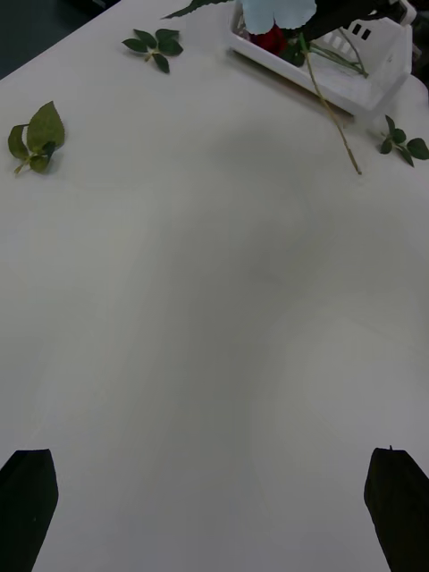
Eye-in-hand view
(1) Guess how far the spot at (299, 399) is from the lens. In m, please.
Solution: Roughly 0.388 m.
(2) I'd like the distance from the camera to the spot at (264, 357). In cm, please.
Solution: Roughly 40.0 cm.
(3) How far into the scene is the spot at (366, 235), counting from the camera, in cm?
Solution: Roughly 56.3 cm.
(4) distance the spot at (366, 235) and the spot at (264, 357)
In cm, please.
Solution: Roughly 29.9 cm.
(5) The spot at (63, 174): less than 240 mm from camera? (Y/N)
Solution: N.
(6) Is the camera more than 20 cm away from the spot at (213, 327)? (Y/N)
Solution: Y.
